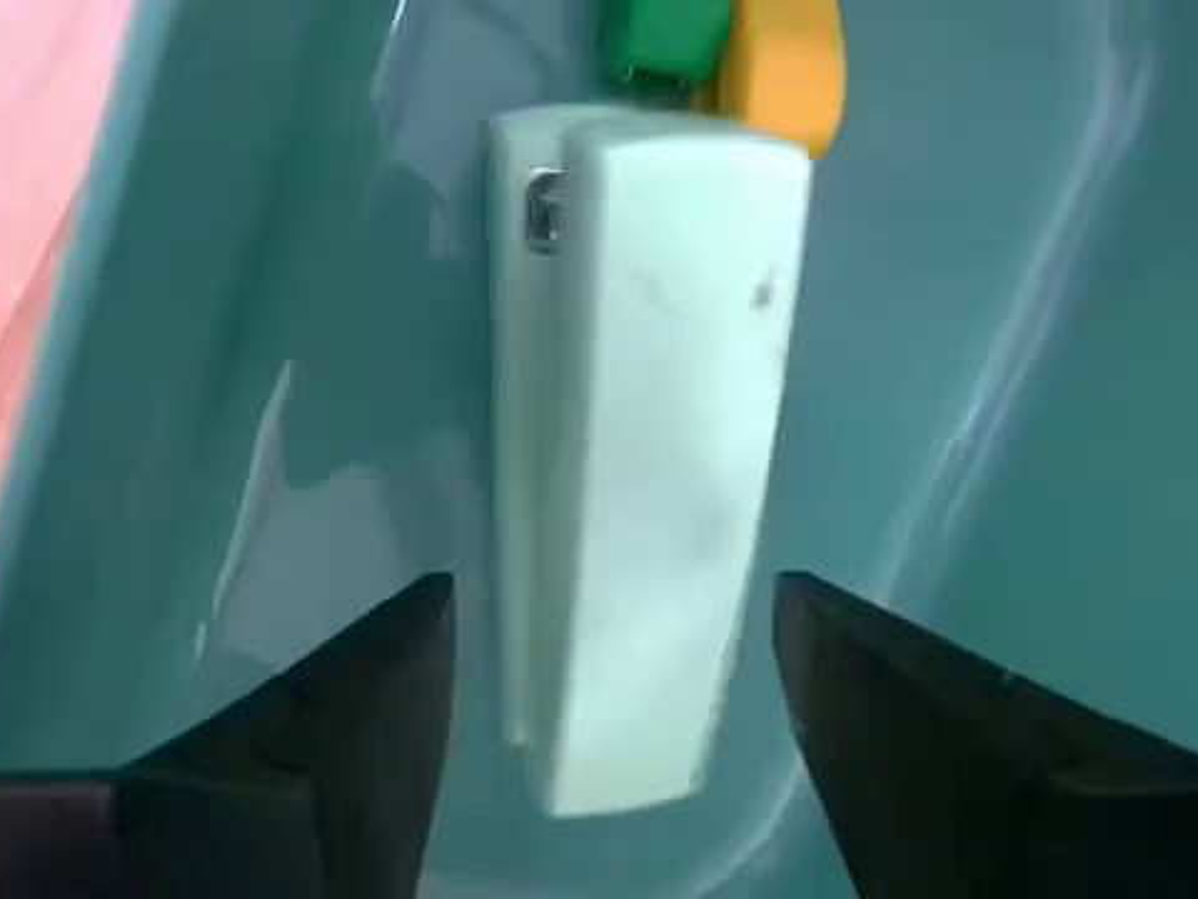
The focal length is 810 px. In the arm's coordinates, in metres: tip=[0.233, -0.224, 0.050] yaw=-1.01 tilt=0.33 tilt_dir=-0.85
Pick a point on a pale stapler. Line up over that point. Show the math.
Pale stapler: pixel (642, 450)
Where the gripper would land: (609, 598)
Gap right in the picture ≈ 0.003 m
Gap up in the picture ≈ 0.022 m
Picture right, in the arm's axes = (cos(yaw), sin(yaw)) = (cos(-1.01), sin(-1.01)) = (0.532, -0.847)
Picture up, in the arm's axes = (-sin(yaw), cos(yaw)) = (0.847, 0.532)
Move = gap right × picture right + gap up × picture up = 0.003 × (0.532, -0.847) + 0.022 × (0.847, 0.532) = (0.020, 0.009) m
Target = tip + move = (0.233, -0.224) + (0.020, 0.009) = (0.253, -0.215) m
Distance to move = √(0.020² + 0.009²) = 0.022 m
Lined up already (within 0.02 m)? 0.022 ≥ 0.02, so no
